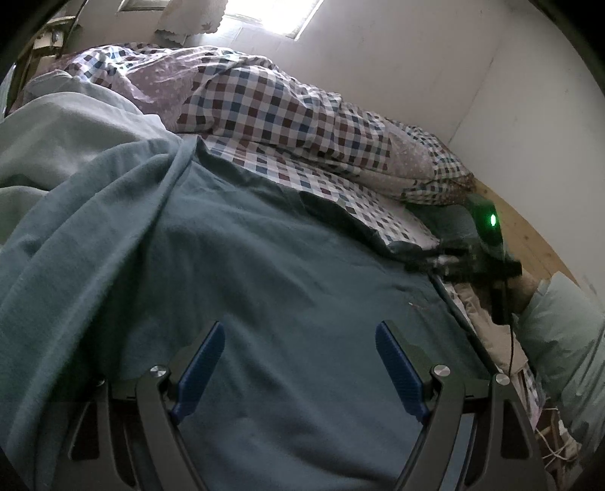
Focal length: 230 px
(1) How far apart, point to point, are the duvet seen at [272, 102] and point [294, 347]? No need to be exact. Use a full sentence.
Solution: distance from the duvet seen at [272, 102] to point [294, 347] is roughly 57 cm
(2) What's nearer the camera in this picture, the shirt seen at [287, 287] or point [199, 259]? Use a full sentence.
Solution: When the shirt seen at [287, 287] and point [199, 259] are compared by distance to the camera, the closer is point [199, 259].
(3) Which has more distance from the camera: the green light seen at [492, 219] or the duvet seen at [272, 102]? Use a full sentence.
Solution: Of the duvet seen at [272, 102] and the green light seen at [492, 219], the one with the larger depth is the duvet.
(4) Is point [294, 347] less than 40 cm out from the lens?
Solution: yep
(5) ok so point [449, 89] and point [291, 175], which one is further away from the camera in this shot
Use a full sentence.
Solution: Seen from the camera, of point [449, 89] and point [291, 175] the further one is point [449, 89].
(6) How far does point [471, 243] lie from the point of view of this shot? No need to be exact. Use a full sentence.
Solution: The distance from the camera to point [471, 243] is 28 cm.
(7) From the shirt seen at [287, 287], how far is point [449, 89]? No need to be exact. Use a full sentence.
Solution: The distance from the shirt seen at [287, 287] to point [449, 89] is 159 cm.
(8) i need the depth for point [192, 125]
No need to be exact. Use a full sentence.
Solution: From the look of it, point [192, 125] is 42 cm from the camera.
